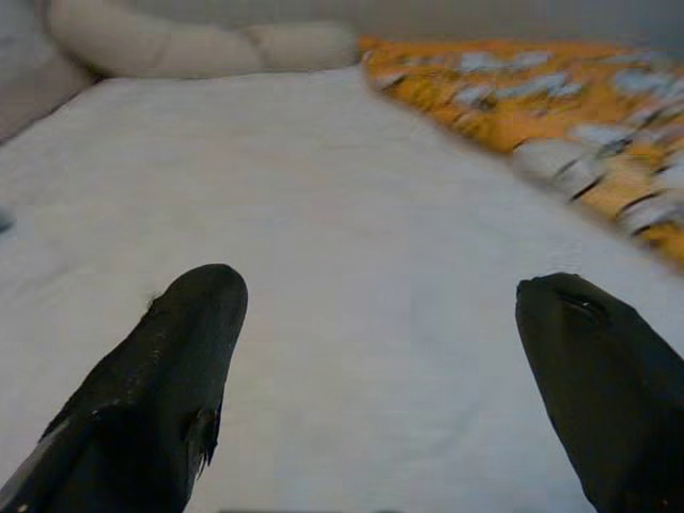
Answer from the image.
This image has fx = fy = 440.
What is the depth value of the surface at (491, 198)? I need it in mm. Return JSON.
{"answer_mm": 552}
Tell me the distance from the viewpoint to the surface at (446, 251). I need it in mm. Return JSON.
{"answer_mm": 463}
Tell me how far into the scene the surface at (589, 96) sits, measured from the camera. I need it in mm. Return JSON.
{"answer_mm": 845}
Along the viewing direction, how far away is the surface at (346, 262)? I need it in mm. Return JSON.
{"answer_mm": 446}
